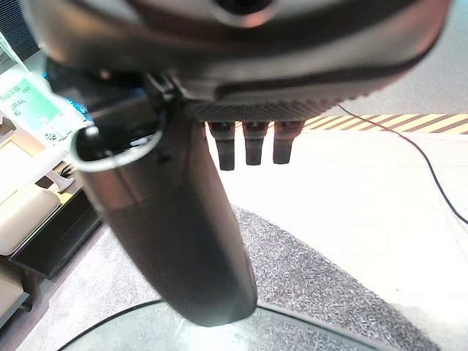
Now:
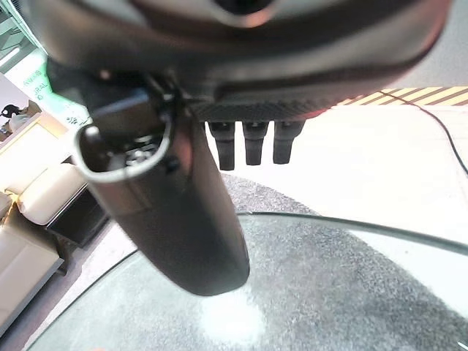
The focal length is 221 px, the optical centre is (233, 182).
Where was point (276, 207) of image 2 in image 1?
[261, 235]
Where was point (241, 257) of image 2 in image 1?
on the gripper
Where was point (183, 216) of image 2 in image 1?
on the gripper
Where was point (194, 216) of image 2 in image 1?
on the gripper
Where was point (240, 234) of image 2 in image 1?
on the gripper
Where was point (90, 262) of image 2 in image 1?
[58, 295]
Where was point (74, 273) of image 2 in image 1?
[40, 309]
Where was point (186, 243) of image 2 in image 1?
on the gripper
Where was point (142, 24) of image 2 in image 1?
on the gripper
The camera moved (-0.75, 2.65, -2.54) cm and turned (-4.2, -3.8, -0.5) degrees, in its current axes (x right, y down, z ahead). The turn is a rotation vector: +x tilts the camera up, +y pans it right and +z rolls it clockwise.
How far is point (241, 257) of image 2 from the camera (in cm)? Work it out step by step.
Match in image 1: it moves with the camera, so can't triangulate
Depth by eye ≈ 8.3 cm
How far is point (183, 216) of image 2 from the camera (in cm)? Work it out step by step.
Match in image 1: it moves with the camera, so can't triangulate
Depth by eye ≈ 6.0 cm
